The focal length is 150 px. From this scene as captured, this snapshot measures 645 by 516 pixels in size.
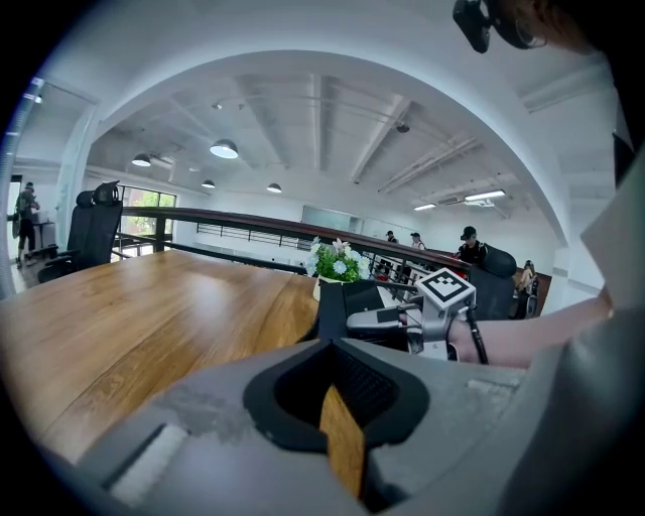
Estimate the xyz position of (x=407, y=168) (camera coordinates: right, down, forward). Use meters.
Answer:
(2.342, -2.550, 3.557)

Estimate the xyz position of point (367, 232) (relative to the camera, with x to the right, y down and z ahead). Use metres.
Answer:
(1.471, -0.935, 4.963)

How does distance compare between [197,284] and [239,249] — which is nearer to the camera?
[197,284]

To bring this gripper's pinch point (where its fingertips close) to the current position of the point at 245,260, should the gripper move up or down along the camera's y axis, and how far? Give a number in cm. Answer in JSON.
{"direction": "up", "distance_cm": 5.1}

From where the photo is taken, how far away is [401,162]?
351.9 cm

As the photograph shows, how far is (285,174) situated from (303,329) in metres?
5.402

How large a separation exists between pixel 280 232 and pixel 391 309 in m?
0.668

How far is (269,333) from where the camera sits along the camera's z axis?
0.920 feet

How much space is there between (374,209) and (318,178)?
2.135 metres

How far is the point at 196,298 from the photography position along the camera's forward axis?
319 millimetres

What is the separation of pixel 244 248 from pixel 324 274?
5.255 meters

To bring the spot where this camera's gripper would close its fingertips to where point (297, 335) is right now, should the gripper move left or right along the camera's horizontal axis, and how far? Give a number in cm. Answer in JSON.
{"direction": "left", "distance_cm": 6.1}

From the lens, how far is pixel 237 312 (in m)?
0.317

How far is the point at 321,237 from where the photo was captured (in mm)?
736

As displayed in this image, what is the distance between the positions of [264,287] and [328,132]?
4206 mm

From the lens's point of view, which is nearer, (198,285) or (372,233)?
(198,285)

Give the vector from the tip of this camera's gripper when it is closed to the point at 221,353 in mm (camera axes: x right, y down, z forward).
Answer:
(-174, 98, 87)

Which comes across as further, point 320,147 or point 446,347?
point 320,147

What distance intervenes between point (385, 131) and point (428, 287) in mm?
3615

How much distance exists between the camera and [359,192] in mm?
4826

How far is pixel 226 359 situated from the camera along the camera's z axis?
7.47 inches

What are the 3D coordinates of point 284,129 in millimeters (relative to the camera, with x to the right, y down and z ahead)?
(-977, -3291, 3075)

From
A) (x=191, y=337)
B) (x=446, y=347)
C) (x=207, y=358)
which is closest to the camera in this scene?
(x=446, y=347)

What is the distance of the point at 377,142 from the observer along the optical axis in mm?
2883

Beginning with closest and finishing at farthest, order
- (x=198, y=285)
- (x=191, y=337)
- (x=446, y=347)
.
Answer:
1. (x=446, y=347)
2. (x=191, y=337)
3. (x=198, y=285)

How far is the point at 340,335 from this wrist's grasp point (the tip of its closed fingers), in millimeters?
144

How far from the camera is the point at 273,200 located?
15.832 ft
